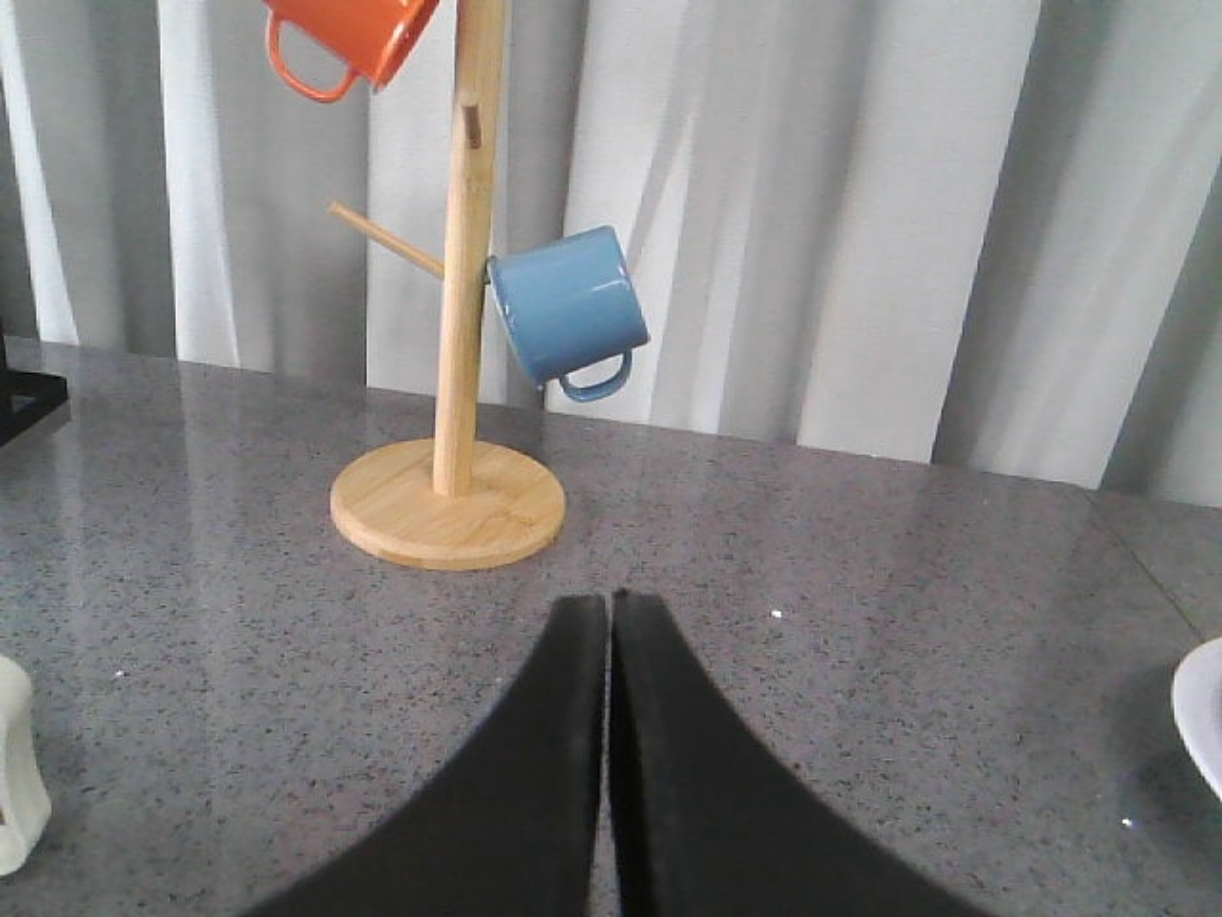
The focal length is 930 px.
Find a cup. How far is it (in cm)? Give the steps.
Pixel: (566, 297)
Endpoints: (511, 339), (637, 299)
Size in the image = √((637 - 511)² + (339 - 299)²) = 132 px
Actual size ≈ 6.6 cm
Depth = focal length × actual size / size in the image = 930 × 6.6 / 132 = 46.5 cm
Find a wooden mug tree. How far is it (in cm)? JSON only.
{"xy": [451, 501], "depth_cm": 52.5}
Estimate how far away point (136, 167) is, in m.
0.658
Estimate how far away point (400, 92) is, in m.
0.618
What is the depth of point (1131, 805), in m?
0.395
